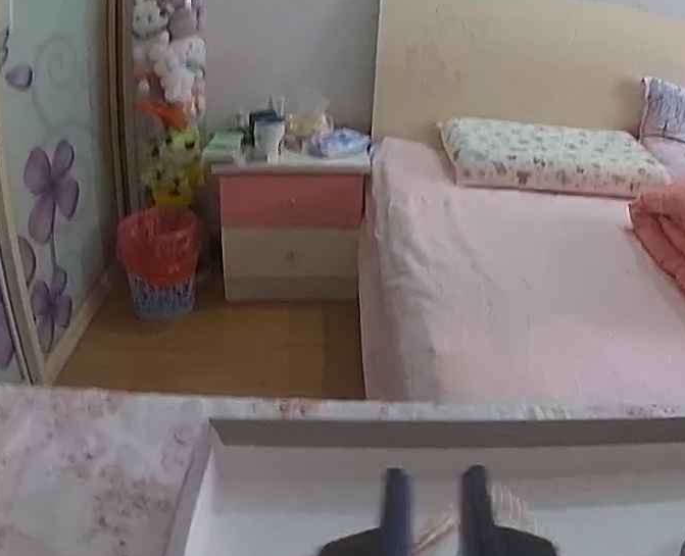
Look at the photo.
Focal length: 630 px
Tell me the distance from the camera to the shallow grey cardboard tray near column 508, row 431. Along the camera's viewing axis, the shallow grey cardboard tray near column 508, row 431 is 270 millimetres out.
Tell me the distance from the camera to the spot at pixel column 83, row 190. Along the camera's viewing axis, the spot at pixel column 83, row 190 is 1827 millimetres out.
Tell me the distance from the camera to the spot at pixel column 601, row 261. Along the camera's viewing axis, the spot at pixel column 601, row 261 is 1289 millimetres out.
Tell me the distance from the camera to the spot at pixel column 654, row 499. Along the camera's viewing axis, the spot at pixel column 654, row 499 is 259 millimetres out.
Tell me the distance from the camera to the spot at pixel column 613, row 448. Along the camera's viewing axis, the spot at pixel column 613, row 448 is 271 millimetres out.
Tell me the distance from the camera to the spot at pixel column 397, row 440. Along the camera's viewing axis, the spot at pixel column 397, row 440 is 271 millimetres out.
